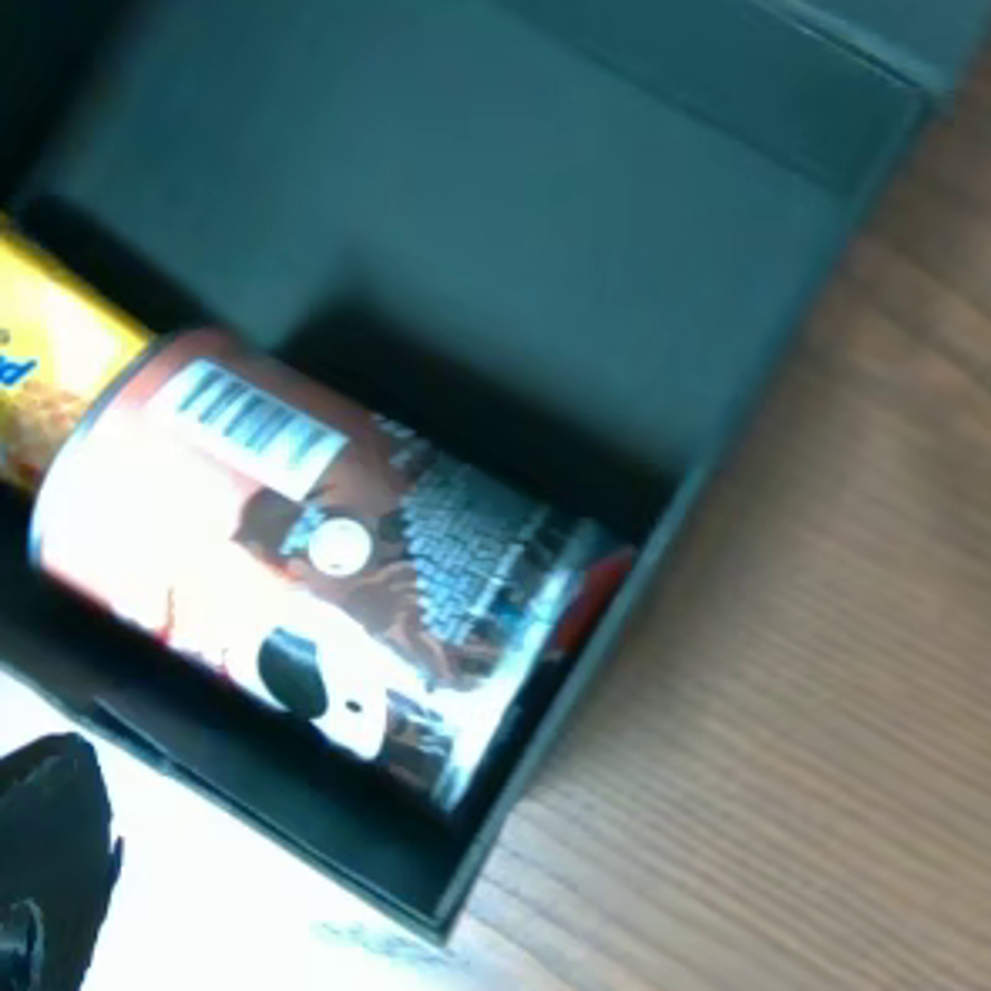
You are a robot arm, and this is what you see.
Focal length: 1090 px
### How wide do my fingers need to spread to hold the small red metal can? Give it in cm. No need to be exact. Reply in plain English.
That'd be about 6 cm.

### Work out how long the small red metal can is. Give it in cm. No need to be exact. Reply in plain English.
close to 10 cm

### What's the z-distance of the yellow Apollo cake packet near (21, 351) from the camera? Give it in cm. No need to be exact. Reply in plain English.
Maybe 25 cm.

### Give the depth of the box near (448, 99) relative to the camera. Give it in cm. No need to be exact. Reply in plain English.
That's 28 cm.

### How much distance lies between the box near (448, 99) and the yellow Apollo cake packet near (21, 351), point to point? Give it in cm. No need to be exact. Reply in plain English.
It comes to 12 cm.

